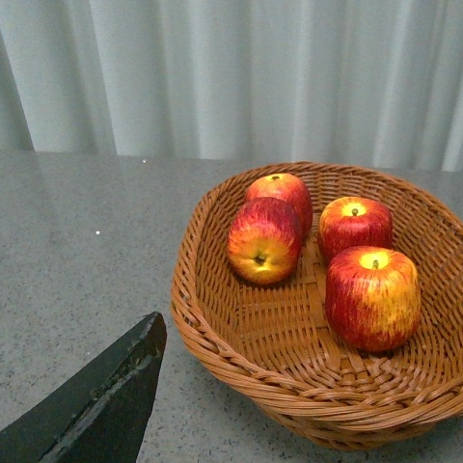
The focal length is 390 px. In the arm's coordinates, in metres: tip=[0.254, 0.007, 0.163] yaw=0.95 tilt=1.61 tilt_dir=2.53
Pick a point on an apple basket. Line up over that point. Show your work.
Apple basket: at (263, 340)
Where the gripper would land: below the picture
Gap right in the picture ~ -0.022 m
Gap up in the picture ~ 0.137 m
Picture right, in the arm's axes = (cos(yaw), sin(yaw)) = (cos(0.95), sin(0.95)) = (0.582, 0.813)
Picture up, in the arm's axes = (-sin(yaw), cos(yaw)) = (-0.813, 0.582)
Move = gap right * picture right + gap up * picture up = -0.022 * (0.582, 0.813) + 0.137 * (-0.813, 0.582) = (-0.124, 0.062) m
Goal = tip + move = (0.254, 0.007) + (-0.124, 0.062) = (0.130, 0.069) m
Length of the move = sqrt((-0.124)**2 + 0.062**2) = 0.139 m
Lined up before the move (within 0.02 m)? 0.139 >= 0.02, so no
